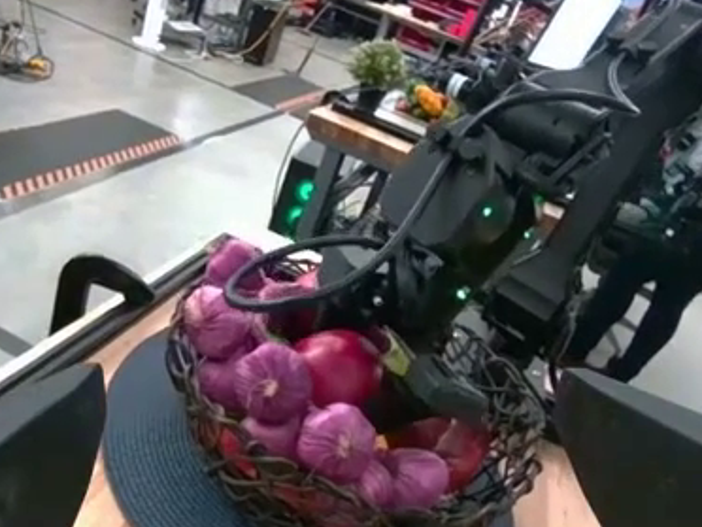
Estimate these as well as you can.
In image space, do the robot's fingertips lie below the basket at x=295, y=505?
no
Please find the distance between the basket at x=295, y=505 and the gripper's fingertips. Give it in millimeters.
roughly 313 millimeters
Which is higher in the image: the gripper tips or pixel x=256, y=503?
the gripper tips
